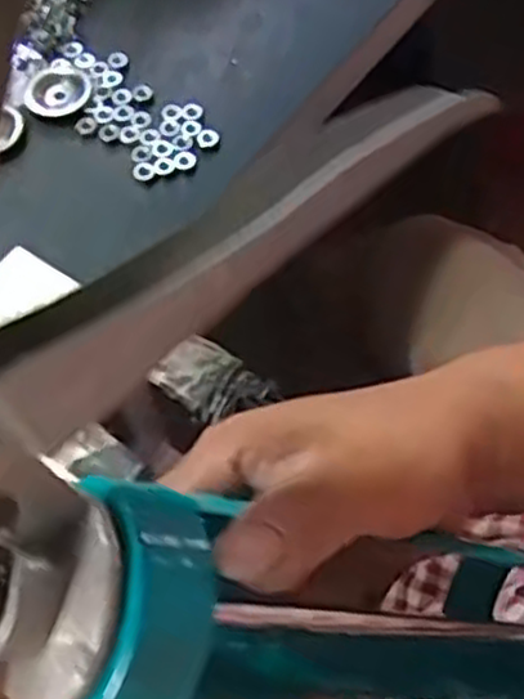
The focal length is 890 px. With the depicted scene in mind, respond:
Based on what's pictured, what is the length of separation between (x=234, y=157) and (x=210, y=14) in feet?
0.34

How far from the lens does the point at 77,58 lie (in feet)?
1.53

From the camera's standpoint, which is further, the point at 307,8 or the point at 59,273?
the point at 307,8

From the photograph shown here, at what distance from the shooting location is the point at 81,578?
19.2cm

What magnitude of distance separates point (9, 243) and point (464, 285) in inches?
12.13

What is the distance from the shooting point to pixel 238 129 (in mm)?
447

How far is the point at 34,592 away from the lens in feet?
0.63

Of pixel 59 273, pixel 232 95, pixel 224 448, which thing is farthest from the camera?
pixel 232 95

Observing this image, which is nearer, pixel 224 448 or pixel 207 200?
pixel 224 448

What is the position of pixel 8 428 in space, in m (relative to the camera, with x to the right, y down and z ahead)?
(-0.047, 0.014, 0.169)

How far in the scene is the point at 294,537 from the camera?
0.21m

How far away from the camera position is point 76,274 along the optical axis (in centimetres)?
40.2

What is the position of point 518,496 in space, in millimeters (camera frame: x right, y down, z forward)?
(84, 47, 297)

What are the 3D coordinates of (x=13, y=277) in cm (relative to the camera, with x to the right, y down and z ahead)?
(-11.2, -3.3, 40.3)

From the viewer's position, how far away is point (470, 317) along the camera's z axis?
59.2 cm

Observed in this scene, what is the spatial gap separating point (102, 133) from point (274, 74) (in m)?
0.10

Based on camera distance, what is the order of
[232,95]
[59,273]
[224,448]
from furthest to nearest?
[232,95] > [59,273] > [224,448]

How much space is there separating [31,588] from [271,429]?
8.5 cm

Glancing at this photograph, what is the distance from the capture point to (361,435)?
245 millimetres

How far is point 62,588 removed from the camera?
0.632 feet

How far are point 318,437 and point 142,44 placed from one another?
30.4 centimetres

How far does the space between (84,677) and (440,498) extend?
0.12 meters
